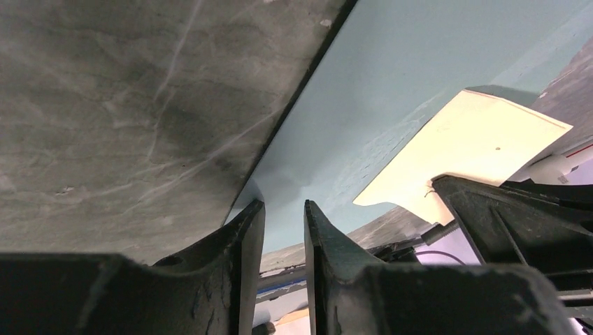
Operator: Is it more than 40 cm from the camera to the surface at (497, 165)? Reply YES or NO.
Robot: NO.
Operator: Please report the distance between the lens and the surface at (417, 227). Measure in cm.
Robot: 47.2 cm.
Operator: Report the depth value at the surface at (280, 162). Measure in cm.
Robot: 12.6 cm.
Operator: depth from camera for the surface at (496, 116)
Measure in cm.
Robot: 16.1 cm.
Operator: How much further from the lens than the surface at (147, 156) is the surface at (378, 163), in cm?
Robot: 8.1 cm.
Operator: Tell me how far it is between the surface at (417, 227) and the surface at (497, 165). Measure in cm.
Robot: 31.3 cm.
